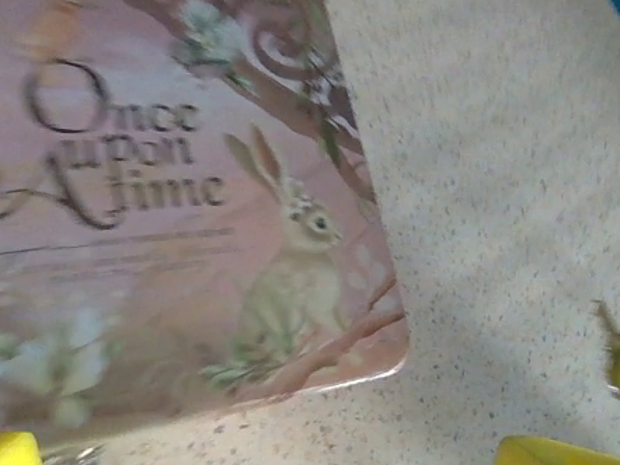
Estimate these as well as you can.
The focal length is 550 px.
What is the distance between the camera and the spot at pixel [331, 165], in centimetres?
About 21.2 centimetres from the camera.
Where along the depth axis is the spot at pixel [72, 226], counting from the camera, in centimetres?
Depth: 16.0 centimetres.
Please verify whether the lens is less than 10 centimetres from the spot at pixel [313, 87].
no
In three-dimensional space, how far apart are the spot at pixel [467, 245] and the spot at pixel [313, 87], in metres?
About 0.172 metres apart.
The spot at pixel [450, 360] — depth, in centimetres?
That's 31.4 centimetres.
